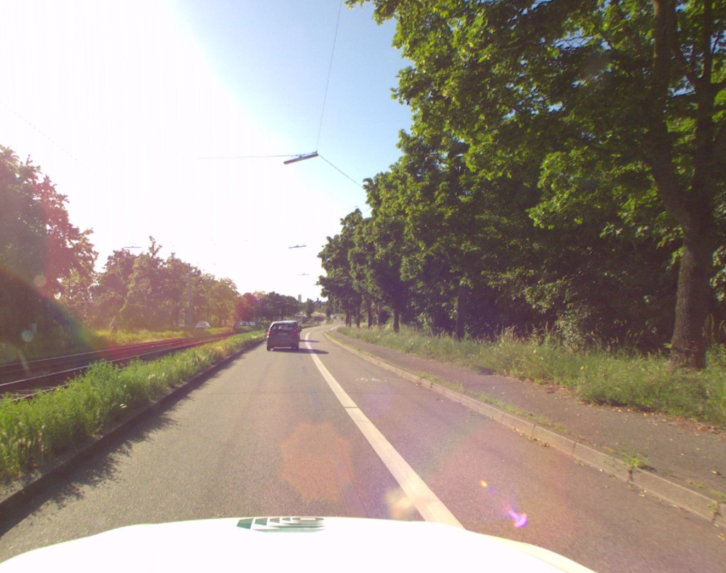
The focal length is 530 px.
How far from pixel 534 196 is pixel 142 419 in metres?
15.1

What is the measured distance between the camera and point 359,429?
24.0ft

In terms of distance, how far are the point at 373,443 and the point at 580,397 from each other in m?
4.39

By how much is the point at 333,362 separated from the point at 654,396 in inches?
489

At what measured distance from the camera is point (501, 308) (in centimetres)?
2856

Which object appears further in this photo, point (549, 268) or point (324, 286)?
point (324, 286)

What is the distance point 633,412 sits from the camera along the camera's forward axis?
825 centimetres

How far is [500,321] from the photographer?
26567 millimetres

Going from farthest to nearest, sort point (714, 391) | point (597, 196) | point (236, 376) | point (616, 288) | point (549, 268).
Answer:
point (549, 268), point (616, 288), point (236, 376), point (597, 196), point (714, 391)

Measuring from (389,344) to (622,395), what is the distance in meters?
19.2

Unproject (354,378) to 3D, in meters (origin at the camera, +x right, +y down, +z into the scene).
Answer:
(-0.30, 2.39, 14.09)

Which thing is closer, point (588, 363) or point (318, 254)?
point (588, 363)

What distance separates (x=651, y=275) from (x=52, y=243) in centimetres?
2823

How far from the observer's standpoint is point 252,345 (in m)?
30.2

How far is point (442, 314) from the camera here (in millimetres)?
40068

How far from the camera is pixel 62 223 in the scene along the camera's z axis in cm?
3111

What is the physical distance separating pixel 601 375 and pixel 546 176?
4550 mm

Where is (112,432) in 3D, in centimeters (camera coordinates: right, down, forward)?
(-319, 184, 625)

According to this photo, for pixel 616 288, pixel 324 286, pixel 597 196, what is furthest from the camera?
pixel 324 286

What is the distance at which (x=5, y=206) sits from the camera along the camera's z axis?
25006 millimetres

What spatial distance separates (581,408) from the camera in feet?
28.5

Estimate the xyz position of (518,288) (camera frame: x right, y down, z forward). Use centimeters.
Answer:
(686, 17, 2592)

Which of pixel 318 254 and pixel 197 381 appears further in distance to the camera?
pixel 318 254
